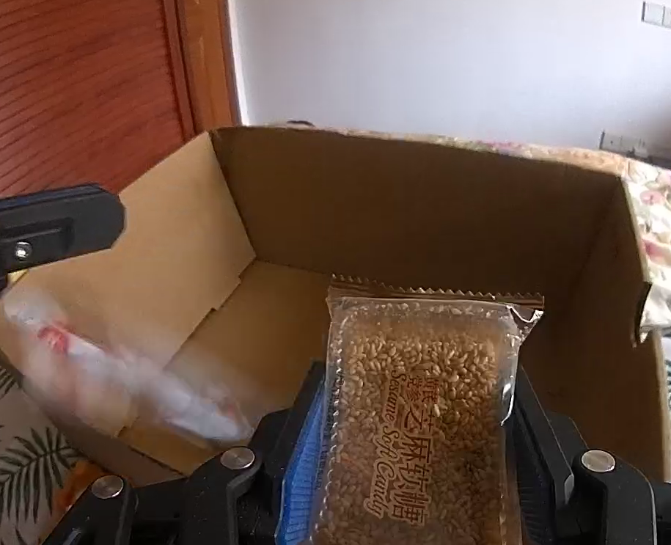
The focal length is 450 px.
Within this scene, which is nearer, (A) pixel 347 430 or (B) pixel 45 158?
(A) pixel 347 430

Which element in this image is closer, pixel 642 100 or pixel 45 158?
pixel 45 158

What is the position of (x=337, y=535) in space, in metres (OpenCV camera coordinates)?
(-0.002, 0.056, 0.086)

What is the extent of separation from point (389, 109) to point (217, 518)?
2101 millimetres

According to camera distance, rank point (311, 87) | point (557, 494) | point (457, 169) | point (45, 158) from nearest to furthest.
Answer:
point (557, 494) < point (457, 169) < point (45, 158) < point (311, 87)

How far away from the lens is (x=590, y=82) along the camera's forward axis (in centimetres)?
152.3

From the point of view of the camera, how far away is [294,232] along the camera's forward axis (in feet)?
1.198

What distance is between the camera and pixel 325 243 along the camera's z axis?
35.8cm

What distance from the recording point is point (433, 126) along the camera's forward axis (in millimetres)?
1958

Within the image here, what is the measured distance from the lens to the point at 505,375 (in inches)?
4.06

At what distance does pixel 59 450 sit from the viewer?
0.262m

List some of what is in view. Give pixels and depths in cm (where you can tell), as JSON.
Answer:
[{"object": "blurred white packet", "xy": [127, 379]}, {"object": "sesame candy pack", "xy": [420, 445], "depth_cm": 9.5}, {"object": "cardboard box", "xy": [428, 210], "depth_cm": 30.1}]

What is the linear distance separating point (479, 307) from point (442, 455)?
1.74 inches

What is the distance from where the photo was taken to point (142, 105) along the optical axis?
1028 millimetres

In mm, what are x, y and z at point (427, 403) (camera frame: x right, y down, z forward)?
(21, 31, 101)

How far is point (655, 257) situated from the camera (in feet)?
2.415

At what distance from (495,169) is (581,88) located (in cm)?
172.7

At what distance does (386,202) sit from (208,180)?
14.3 centimetres
